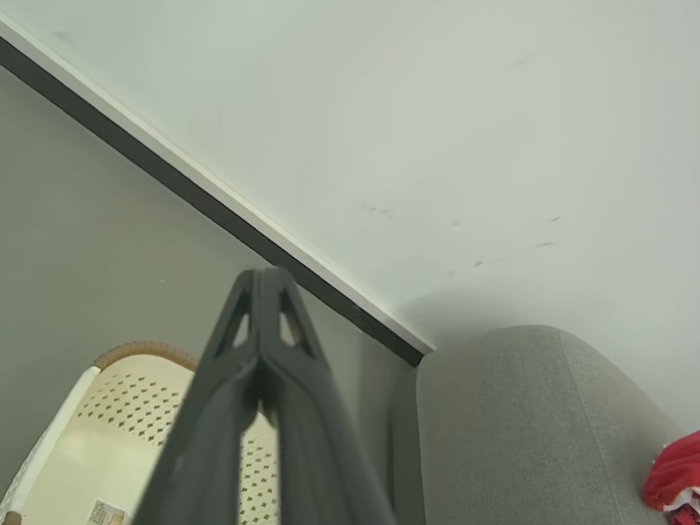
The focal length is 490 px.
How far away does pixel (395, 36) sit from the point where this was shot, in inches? 23.5 inches
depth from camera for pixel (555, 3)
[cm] 57.6 centimeters
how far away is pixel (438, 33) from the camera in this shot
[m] 0.595 meters
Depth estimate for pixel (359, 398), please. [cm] 82.5 centimeters
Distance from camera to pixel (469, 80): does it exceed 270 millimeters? Yes
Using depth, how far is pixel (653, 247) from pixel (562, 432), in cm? 34.6 centimeters
